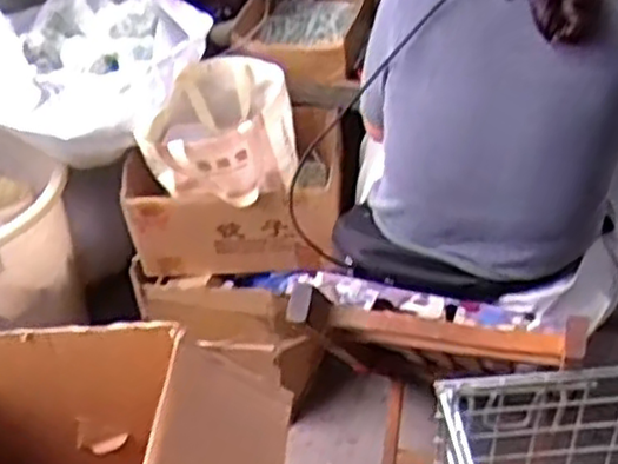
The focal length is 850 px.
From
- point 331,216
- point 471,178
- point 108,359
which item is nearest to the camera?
point 471,178

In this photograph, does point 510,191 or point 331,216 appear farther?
point 331,216

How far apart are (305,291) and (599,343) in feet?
2.638

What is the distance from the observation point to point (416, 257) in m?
1.141

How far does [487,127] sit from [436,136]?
7.1 cm

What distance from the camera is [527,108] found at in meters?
1.000

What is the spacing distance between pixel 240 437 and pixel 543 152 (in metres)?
0.534

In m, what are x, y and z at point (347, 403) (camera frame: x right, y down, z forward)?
(0.073, 0.320, 1.586)

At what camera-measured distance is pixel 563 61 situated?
3.142 ft

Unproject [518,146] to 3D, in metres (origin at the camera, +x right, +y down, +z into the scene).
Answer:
(0.259, -0.106, 1.039)

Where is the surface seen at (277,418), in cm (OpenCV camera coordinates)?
(-4.4, 25.9, 118.2)

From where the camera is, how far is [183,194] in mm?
1405

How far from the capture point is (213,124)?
4.816 feet

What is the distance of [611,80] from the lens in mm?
986

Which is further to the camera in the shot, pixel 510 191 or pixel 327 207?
pixel 327 207

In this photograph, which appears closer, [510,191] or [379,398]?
[510,191]

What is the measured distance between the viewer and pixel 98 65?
1.467 m

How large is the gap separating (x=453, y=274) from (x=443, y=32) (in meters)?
0.319

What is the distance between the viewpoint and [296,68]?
1.490 meters

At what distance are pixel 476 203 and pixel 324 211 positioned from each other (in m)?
0.338

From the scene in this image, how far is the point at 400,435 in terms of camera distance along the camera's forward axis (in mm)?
1430

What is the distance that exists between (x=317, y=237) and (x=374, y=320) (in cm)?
40.6

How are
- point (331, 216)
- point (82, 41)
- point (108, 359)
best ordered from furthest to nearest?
point (82, 41) > point (331, 216) > point (108, 359)
